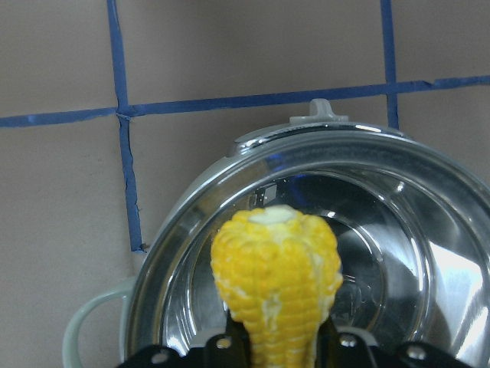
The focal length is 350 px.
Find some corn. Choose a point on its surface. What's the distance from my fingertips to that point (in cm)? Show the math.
Where the fingertips would meet: pixel (274, 312), depth ≈ 16.0 cm
Corn: pixel (276, 261), depth ≈ 12.0 cm
Forward = object depth − fingertip depth = 12.0 − 16.0 = -4.0 cm
Right of the fingertips ≈ -0.2 cm
Down from the fingertips ≈ -3.2 cm
Total distance = √(forward² + right² + down²) = √((-4.0)² + (-0.2)² + (-3.2)²) = 5.1 cm
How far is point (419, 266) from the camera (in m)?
0.266
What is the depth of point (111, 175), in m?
0.309
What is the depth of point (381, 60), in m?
0.314
